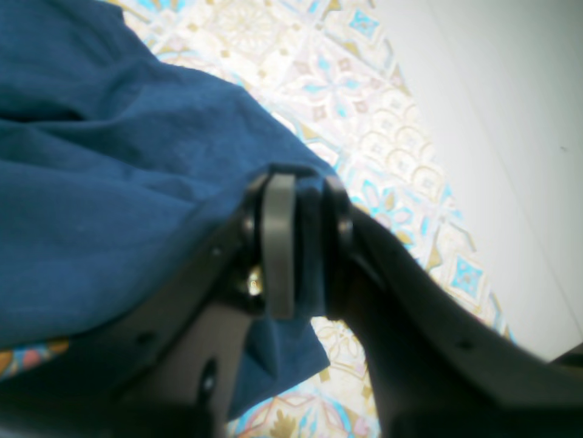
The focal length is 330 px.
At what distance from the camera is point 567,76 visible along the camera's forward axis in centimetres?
42.8

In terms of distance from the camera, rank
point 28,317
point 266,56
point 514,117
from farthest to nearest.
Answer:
point 514,117
point 266,56
point 28,317

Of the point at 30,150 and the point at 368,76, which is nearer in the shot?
the point at 30,150

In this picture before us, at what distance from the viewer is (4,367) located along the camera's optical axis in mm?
169

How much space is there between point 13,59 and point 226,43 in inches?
6.04

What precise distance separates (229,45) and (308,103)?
8.2 cm

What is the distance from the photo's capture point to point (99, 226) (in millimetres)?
175

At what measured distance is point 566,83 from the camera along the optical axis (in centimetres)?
42.2

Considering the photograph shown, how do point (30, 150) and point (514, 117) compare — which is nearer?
point (30, 150)

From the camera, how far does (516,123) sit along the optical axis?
1.200 ft

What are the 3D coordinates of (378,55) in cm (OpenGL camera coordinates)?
(8.7, 16.4, -33.1)

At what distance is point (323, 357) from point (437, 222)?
0.16 metres

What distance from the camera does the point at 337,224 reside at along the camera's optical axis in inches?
3.49

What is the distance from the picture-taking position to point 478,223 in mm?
308

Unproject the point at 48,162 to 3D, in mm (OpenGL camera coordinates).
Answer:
(-126, 29, -176)

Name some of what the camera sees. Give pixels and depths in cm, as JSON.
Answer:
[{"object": "t-shirt", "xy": [65, 183], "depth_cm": 17.1}]

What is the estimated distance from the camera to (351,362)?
23.6 centimetres

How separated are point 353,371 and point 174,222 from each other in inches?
6.27
